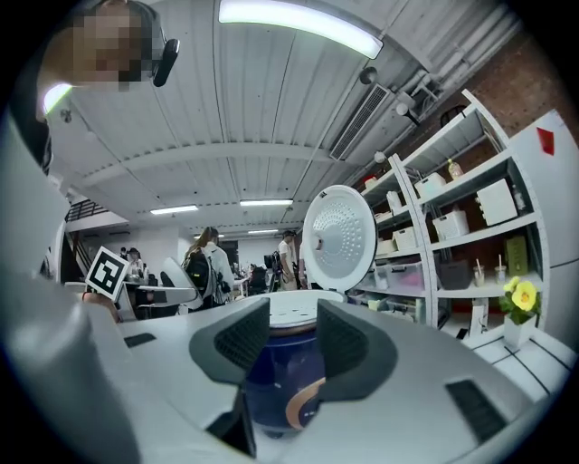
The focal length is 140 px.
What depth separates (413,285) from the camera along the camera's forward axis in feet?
3.29

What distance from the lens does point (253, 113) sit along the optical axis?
134.3 centimetres

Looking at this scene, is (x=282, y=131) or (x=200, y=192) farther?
(x=200, y=192)

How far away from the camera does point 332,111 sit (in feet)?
4.58

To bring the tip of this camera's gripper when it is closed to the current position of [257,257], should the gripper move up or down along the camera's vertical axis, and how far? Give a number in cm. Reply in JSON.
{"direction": "down", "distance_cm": 93.6}

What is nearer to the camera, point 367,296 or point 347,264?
point 347,264

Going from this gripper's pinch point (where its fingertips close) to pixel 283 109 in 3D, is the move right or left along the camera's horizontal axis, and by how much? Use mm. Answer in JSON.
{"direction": "left", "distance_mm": 112}

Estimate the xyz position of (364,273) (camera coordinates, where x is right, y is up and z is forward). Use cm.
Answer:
(13.7, -7.5, 24.3)

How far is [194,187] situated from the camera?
98.66 inches

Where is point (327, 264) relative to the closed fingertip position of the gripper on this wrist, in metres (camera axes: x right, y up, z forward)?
(0.099, -0.028, 0.255)

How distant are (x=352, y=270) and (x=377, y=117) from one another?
1983mm

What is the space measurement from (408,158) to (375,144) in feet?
2.83

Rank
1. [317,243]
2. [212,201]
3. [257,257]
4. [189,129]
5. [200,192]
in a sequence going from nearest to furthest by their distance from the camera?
[317,243] → [189,129] → [200,192] → [212,201] → [257,257]

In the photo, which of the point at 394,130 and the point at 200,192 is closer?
the point at 394,130

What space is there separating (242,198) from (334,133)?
255.5 cm

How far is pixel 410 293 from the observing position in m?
1.04

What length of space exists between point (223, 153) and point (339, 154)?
5.644 feet

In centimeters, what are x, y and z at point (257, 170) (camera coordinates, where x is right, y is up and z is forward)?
(-68.9, 121.9, 245.4)

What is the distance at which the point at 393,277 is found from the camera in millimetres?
1213

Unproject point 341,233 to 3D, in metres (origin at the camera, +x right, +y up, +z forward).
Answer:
(0.116, 0.002, 0.319)

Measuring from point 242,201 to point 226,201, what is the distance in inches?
35.32

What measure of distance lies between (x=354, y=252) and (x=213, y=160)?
2.58 m

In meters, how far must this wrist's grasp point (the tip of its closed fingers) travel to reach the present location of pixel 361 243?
0.21

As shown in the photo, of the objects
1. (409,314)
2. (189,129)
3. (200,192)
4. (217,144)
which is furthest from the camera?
(200,192)

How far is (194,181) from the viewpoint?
7.637 ft

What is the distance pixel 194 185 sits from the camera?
2444 mm

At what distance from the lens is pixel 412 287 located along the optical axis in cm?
102.0
